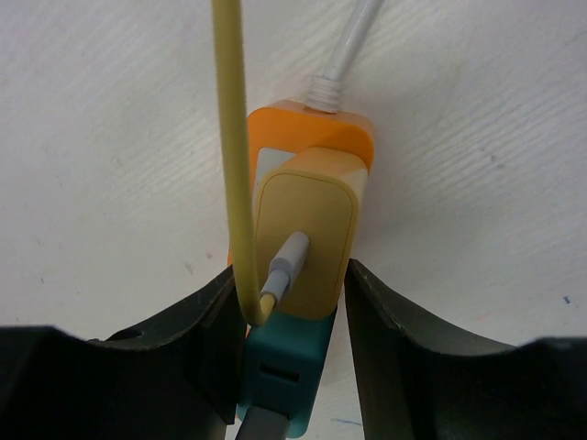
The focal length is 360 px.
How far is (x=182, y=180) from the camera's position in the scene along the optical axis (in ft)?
0.580

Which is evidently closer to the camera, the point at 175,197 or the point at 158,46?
the point at 158,46

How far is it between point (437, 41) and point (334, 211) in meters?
0.085

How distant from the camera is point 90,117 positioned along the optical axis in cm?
17.4

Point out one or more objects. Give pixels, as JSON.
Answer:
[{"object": "thin yellow cable", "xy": [234, 137]}]

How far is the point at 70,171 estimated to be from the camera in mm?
187

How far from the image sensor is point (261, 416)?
106mm

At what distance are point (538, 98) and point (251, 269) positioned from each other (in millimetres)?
130

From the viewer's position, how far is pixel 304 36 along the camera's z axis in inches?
5.64

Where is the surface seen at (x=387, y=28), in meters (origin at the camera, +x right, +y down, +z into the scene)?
(0.033, -0.075, 0.137)

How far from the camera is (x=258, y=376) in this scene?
0.351 feet

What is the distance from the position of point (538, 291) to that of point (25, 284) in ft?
0.950

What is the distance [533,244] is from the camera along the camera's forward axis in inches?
6.17

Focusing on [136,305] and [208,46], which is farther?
[136,305]

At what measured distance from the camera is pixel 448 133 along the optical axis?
14.7 cm

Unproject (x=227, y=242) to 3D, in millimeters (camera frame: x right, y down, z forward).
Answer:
(-37, 9, 185)

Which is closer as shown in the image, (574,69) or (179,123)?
(574,69)

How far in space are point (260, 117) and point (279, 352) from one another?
80 mm
